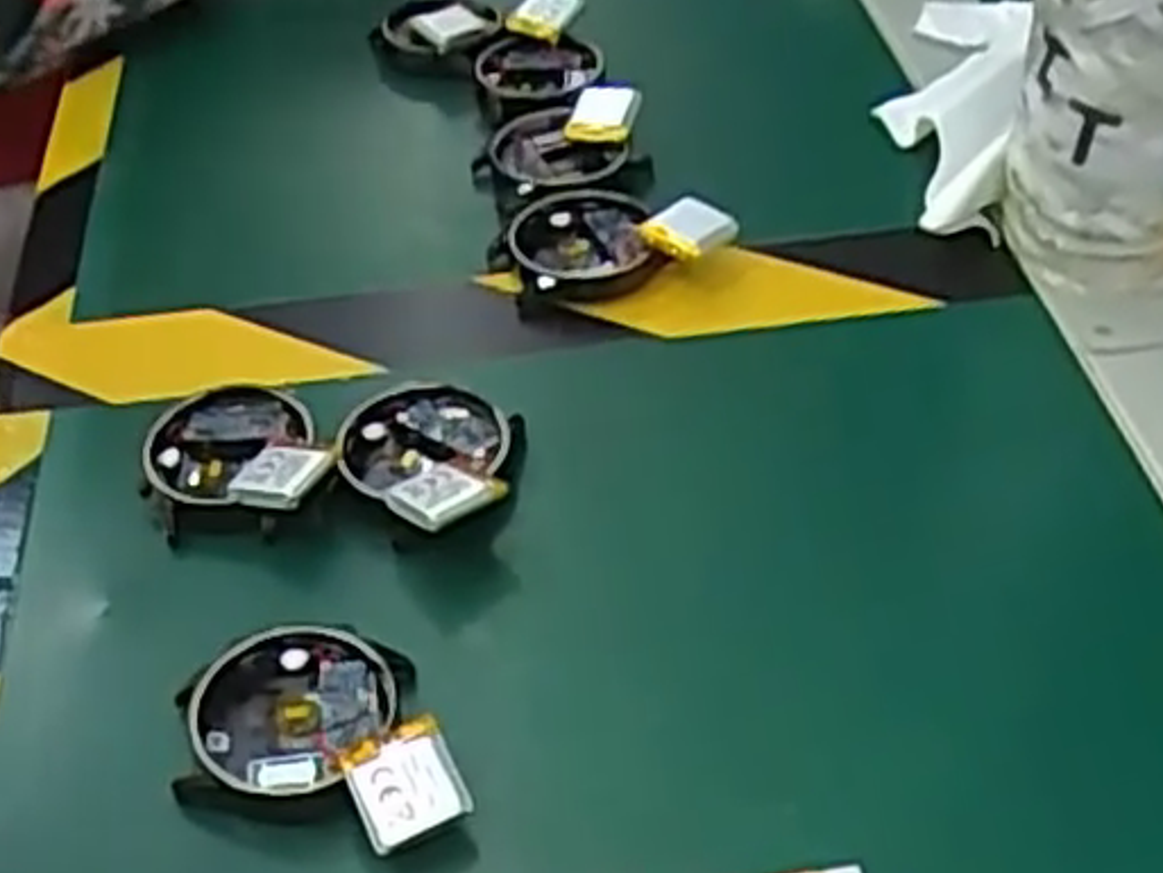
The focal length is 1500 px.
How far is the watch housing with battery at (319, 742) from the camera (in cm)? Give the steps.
Edges: (171, 785), (465, 785)
Actual size: about 6.3 cm
Apparent size = 465 - 171 = 294 px
Depth = focal length * actual size / apparent size = 1500 * 6.3 / 294 = 32.1 cm
